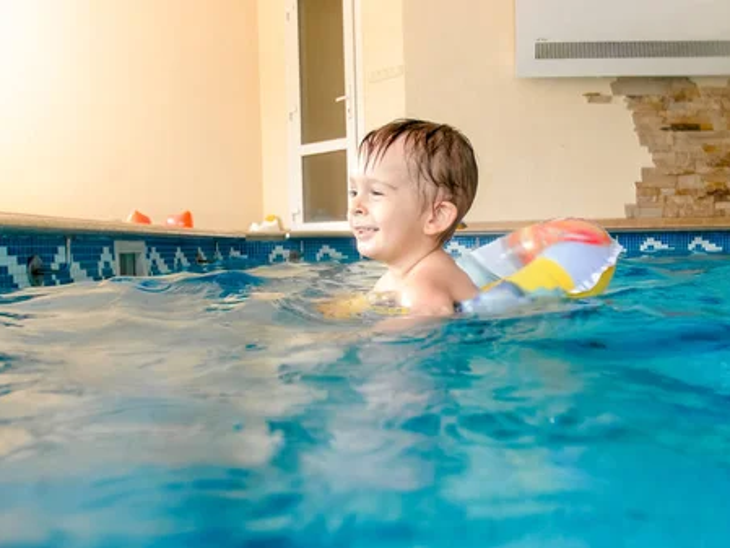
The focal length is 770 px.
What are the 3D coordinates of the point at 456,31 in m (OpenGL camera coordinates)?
(0.82, 2.18, -6.87)

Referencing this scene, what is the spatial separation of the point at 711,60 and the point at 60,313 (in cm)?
613

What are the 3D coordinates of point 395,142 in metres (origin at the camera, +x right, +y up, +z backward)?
(0.09, 0.38, -2.21)

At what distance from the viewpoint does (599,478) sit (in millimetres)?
779

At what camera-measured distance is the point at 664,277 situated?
11.3ft

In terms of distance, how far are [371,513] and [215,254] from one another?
5.00 meters

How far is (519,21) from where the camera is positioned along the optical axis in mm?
6556

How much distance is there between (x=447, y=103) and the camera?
6855mm

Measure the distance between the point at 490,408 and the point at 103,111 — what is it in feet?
23.6

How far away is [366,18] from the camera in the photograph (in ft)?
23.4

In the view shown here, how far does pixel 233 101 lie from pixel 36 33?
6.71 feet

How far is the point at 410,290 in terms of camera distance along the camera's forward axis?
2.16m

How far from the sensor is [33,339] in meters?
1.75

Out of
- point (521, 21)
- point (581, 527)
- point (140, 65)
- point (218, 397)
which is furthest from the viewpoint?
point (140, 65)

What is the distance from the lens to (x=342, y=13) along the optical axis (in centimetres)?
748

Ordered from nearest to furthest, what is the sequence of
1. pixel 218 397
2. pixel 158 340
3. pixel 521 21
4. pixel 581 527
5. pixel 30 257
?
1. pixel 581 527
2. pixel 218 397
3. pixel 158 340
4. pixel 30 257
5. pixel 521 21

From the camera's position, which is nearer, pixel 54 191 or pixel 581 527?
pixel 581 527

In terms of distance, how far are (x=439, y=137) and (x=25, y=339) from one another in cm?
123

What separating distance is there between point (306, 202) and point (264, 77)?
1.53 metres

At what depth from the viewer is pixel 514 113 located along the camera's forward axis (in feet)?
22.6

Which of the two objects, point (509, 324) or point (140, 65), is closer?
point (509, 324)

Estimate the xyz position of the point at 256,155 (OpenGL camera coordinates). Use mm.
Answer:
(-1186, 1298, -8463)

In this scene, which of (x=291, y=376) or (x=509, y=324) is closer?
(x=291, y=376)
